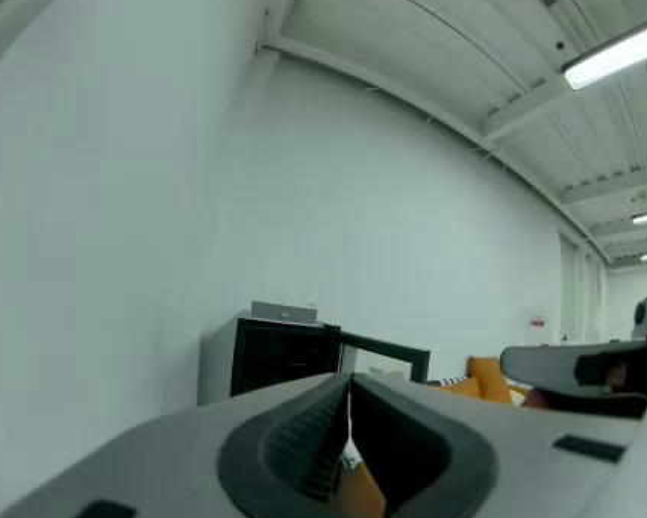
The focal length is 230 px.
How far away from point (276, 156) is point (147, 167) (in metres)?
0.792

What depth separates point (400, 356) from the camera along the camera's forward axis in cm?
59.9

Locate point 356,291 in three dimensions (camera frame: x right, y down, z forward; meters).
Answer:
(0.194, 0.192, 1.318)

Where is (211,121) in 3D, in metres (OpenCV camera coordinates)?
(-0.563, -0.672, 0.982)

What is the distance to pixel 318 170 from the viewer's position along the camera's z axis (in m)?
1.328

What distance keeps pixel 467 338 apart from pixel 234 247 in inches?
70.30

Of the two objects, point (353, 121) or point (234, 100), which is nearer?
point (234, 100)

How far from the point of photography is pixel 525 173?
1925 millimetres

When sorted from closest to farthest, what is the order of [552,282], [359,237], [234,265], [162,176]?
[162,176], [234,265], [359,237], [552,282]

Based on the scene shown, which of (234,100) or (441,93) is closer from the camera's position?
(234,100)

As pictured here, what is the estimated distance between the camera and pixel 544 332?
6.479 feet

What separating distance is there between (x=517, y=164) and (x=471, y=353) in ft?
6.615

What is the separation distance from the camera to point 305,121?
52.60 inches

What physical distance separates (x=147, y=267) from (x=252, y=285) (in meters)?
0.510

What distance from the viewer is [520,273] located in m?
1.888

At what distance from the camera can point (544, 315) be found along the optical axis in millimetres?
2000

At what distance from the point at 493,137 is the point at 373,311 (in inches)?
75.09

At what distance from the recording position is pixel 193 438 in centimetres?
5.2

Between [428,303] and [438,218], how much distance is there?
64.8 cm

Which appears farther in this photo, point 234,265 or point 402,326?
point 402,326

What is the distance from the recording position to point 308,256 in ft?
4.106

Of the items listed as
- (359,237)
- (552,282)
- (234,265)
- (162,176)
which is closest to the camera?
(162,176)

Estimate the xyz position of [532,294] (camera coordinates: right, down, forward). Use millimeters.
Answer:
(2301, 405, 1935)
